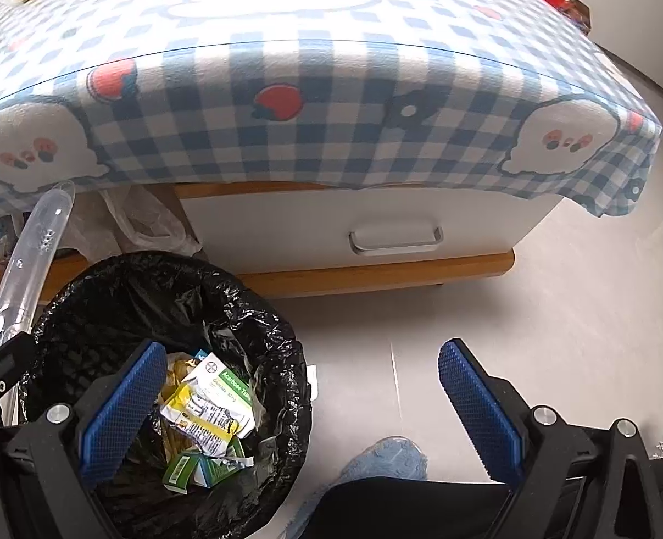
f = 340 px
What distance is the spot at pixel <145, 78> from the camera at?
[a] 0.113 m
[b] 0.071 m
a

Is it the case that the spot at pixel <19, 178> lies farther from the camera than the spot at pixel <351, 393>?
[a] No
[b] Yes
a

Does the spot at pixel <64, 320> lie beyond 0.4 m of the camera?
[a] Yes
[b] No
b

Quick one: depth of the spot at pixel <90, 135>?
[a] 0.130 m
[b] 0.086 m
a

The spot at pixel <312, 120> closer than the spot at pixel <580, 257>?
[a] Yes
[b] No
a

Kindly provide the distance between the spot at pixel <90, 135> and the spot at pixel <351, 393>.
[a] 0.279 m
[b] 0.486 m
b

how far is it the spot at pixel <145, 78> to the spot at pixel <19, 178>
[a] 0.121 m
[b] 0.202 m
a

